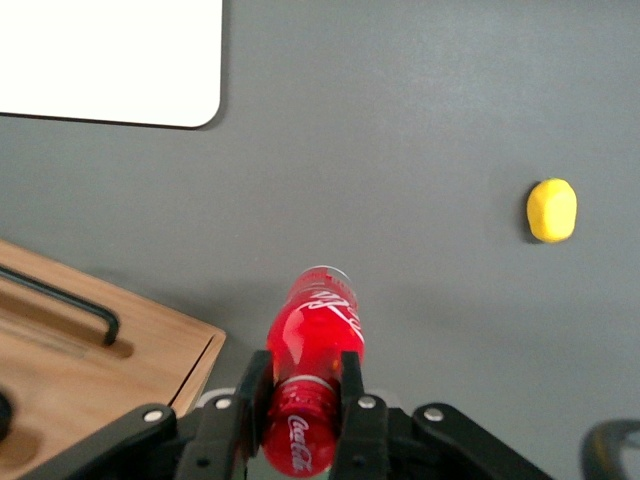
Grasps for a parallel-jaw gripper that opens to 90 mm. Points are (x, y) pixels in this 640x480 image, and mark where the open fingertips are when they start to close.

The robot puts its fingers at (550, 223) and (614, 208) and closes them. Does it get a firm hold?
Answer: No

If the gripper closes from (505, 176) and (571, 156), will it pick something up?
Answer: No

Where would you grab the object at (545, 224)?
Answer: [[538, 243], [553, 175]]

